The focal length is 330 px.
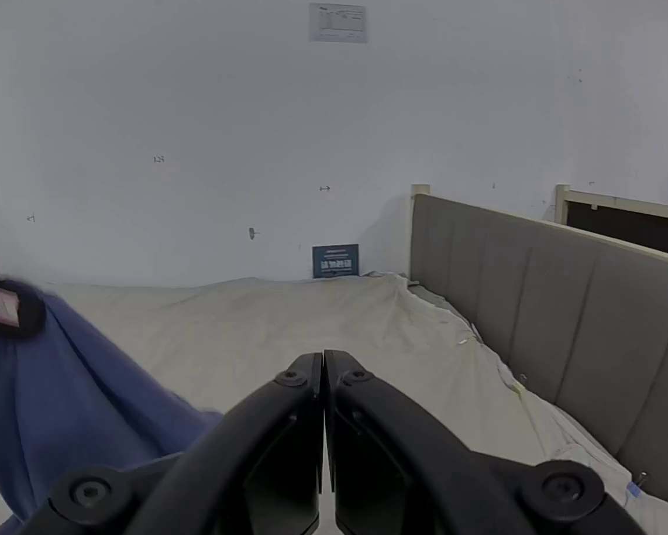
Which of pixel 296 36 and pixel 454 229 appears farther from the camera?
pixel 296 36

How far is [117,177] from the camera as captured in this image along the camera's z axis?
1028 millimetres

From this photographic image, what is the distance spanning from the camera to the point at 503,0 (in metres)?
1.047

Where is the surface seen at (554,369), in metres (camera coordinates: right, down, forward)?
(0.380, 0.193, 0.487)

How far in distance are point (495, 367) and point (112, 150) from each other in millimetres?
1346

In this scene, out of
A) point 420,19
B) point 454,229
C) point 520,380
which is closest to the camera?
point 520,380

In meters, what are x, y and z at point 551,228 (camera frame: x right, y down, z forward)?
(0.390, -0.055, 0.511)

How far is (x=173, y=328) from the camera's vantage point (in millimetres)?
818

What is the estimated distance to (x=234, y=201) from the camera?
1.136 meters

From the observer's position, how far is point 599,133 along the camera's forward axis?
134.0 centimetres

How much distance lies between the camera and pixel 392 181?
1.216 m

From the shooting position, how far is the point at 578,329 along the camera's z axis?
1.429 ft

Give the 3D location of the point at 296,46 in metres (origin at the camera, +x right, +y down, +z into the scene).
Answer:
(-0.137, -0.782, 1.001)

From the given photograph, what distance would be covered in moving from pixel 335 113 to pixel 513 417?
3.491ft

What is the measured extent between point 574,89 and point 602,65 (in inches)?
14.23

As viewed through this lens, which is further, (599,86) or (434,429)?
(599,86)

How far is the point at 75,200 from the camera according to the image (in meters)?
1.017

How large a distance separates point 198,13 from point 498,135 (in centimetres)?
131.5

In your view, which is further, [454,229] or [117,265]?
[117,265]

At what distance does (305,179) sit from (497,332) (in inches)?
32.13

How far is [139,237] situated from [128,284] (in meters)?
0.203

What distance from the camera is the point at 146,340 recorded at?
2.440 ft

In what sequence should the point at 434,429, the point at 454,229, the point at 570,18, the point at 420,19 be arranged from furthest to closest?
the point at 570,18, the point at 420,19, the point at 454,229, the point at 434,429
